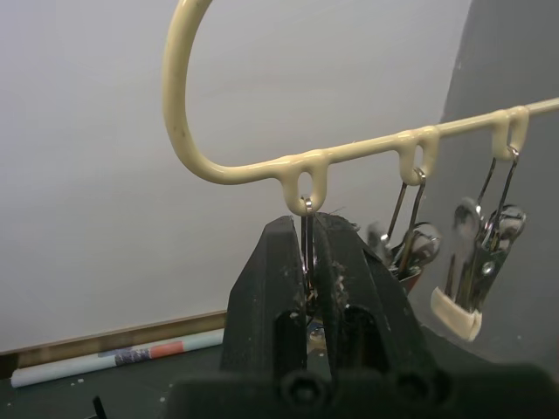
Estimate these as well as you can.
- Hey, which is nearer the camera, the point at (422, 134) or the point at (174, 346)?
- The point at (422, 134)
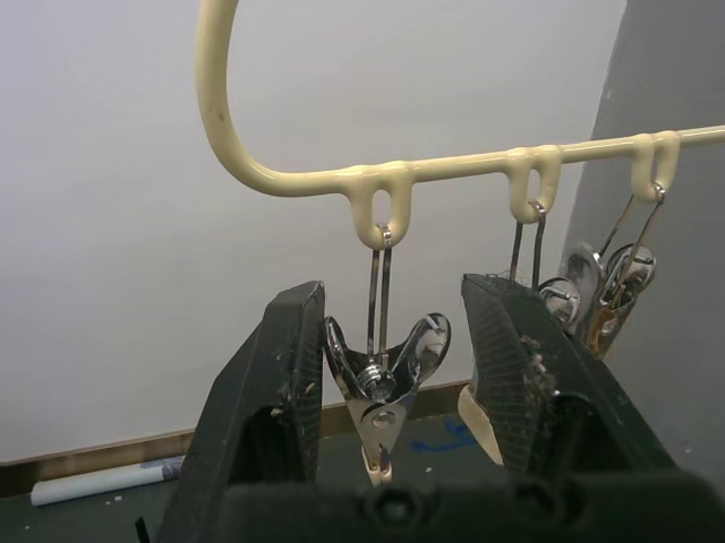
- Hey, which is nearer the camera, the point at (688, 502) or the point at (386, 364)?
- The point at (688, 502)
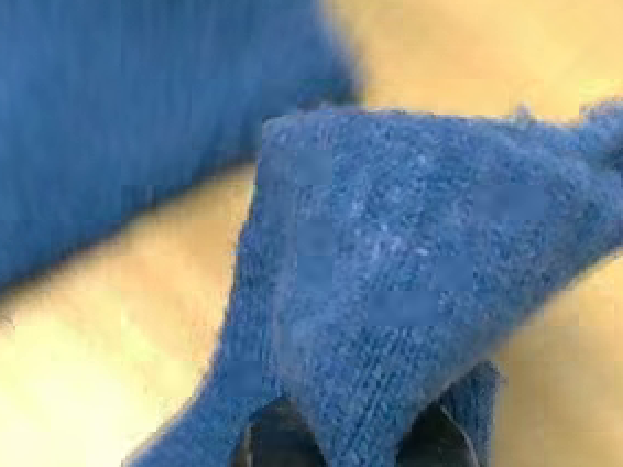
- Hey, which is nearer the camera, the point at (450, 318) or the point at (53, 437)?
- The point at (450, 318)
